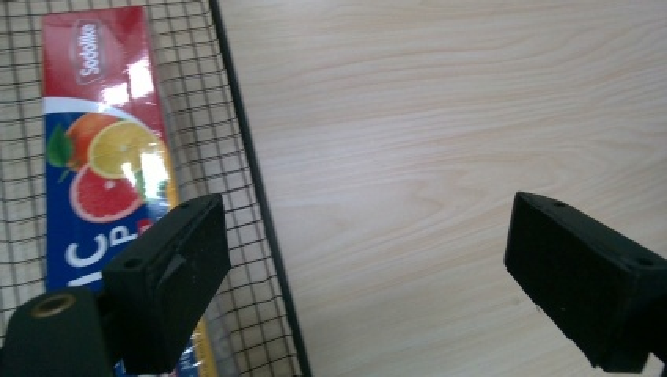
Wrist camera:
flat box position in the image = (101, 140)
